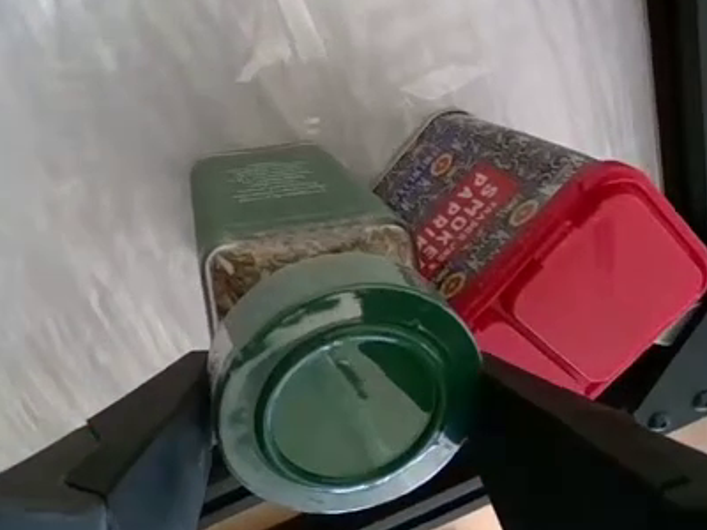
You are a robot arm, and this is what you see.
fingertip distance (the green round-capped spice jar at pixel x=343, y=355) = 2.2 cm
